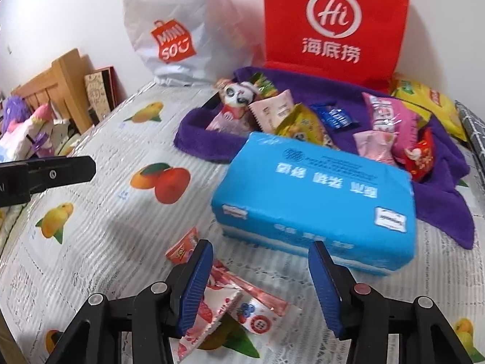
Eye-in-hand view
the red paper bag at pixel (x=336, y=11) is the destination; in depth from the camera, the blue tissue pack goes farther
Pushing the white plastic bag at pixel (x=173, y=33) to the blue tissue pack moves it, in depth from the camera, closer
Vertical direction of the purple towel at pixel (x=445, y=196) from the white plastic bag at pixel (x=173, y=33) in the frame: down
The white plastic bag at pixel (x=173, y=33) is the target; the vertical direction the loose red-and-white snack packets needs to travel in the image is up.
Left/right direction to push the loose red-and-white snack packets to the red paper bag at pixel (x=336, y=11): right.
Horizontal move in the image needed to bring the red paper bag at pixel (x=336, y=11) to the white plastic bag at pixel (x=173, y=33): left.
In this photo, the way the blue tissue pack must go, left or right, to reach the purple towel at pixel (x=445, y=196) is right.
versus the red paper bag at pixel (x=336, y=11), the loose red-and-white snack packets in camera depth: closer
